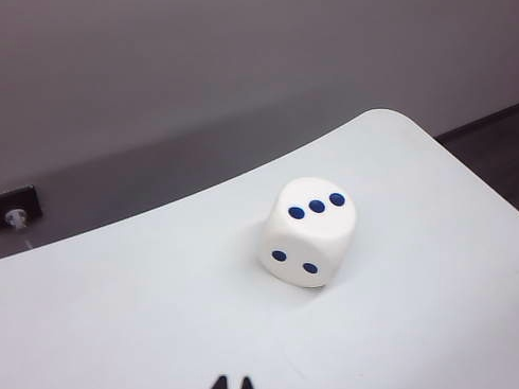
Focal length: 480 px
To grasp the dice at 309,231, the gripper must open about 8.0cm.
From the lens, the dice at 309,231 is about 43.8cm away.
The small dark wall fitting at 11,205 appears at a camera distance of 85.6cm.
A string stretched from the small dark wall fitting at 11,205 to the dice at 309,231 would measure 65.4cm.
